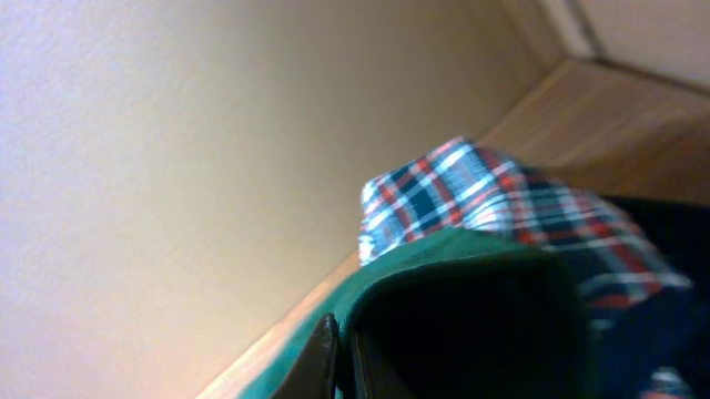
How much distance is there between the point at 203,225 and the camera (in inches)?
18.87

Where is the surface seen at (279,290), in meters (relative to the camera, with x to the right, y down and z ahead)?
(-0.113, 0.144, 0.561)

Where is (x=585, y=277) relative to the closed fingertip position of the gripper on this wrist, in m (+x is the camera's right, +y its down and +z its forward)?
(0.109, 0.002, 0.071)

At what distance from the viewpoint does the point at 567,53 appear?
15.96 inches

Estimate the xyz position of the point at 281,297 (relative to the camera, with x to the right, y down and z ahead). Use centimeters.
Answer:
(-11.1, 15.7, 56.9)

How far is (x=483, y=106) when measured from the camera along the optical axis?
43.3 centimetres

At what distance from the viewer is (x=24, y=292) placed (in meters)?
0.503

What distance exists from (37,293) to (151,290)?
0.152m

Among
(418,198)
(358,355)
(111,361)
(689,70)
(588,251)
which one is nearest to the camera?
(358,355)

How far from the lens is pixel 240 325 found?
1.945ft

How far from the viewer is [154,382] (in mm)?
650

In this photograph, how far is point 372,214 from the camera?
10.97 inches

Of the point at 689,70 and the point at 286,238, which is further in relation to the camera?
the point at 286,238

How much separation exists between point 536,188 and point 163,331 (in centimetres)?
60.0

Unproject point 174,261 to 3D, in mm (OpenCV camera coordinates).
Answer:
(-249, 88, 506)

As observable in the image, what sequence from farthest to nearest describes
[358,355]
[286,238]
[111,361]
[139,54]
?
1. [111,361]
2. [286,238]
3. [139,54]
4. [358,355]

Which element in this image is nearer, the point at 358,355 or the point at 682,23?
the point at 358,355

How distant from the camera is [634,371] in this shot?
141 millimetres

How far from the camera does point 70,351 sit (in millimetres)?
581

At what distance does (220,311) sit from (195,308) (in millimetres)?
37

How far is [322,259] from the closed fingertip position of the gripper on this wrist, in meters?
0.448

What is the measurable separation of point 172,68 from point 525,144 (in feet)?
1.243

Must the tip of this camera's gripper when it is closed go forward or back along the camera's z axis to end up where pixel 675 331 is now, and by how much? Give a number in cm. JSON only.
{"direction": "forward", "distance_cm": 5.2}

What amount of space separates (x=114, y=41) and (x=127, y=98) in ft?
0.185

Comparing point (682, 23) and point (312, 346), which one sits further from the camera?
point (682, 23)

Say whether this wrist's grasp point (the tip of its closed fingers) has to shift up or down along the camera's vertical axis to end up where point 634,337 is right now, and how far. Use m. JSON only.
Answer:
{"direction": "down", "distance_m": 0.022}

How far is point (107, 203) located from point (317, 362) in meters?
0.482
